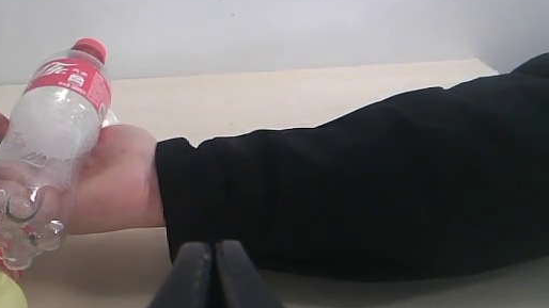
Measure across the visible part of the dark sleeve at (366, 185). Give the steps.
Physical span ~ 10.4 cm
Edge pixels: (350, 114), (387, 280)
Apparent span = sqrt((387 - 350)**2 + (280 - 114)**2) = 170 px
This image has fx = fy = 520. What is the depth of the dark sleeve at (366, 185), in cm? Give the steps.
Depth = focal length * physical span / apparent span = 520 * 10.4 / 170 = 31.8 cm
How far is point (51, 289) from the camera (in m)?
0.38
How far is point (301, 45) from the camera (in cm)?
69.6
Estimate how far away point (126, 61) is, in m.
0.69
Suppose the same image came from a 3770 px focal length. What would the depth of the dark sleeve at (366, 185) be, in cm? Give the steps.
Depth = focal length * physical span / apparent span = 3770 * 10.4 / 170 = 230.6 cm
